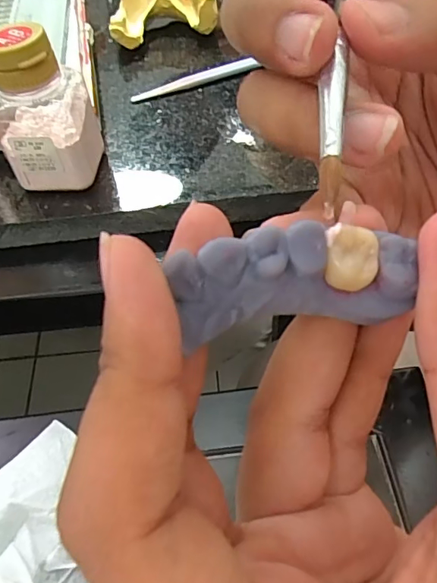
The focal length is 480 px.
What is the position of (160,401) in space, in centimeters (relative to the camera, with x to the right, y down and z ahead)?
(-0.8, 1.5, 6.6)

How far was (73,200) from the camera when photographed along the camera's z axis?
0.812 ft

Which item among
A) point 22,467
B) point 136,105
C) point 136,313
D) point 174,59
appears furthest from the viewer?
point 174,59

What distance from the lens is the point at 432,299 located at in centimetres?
8.0

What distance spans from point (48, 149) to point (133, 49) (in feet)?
0.466

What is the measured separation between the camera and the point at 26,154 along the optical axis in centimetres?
23.0

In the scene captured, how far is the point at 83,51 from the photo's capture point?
30.5 cm

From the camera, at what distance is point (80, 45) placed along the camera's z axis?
309 millimetres

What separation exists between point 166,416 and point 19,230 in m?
0.207

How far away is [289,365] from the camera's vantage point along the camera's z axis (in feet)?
0.332

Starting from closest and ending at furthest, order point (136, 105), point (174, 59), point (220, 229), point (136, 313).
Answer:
point (136, 313) → point (220, 229) → point (136, 105) → point (174, 59)

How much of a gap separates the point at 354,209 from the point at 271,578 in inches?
2.79

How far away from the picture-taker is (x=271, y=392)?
103 mm

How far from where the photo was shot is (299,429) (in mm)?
100

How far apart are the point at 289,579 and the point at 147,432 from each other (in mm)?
38

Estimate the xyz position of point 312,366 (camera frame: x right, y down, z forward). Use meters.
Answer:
(0.020, 0.016, 0.100)

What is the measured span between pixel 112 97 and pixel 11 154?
9.6 centimetres

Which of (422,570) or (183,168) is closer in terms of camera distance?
(422,570)

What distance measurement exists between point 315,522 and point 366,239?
0.189 ft

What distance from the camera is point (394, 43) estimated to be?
10.4 centimetres

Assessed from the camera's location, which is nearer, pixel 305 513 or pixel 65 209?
pixel 305 513

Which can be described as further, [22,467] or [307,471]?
[22,467]

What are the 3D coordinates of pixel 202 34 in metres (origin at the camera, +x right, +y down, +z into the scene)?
(-0.011, -0.176, 0.330)
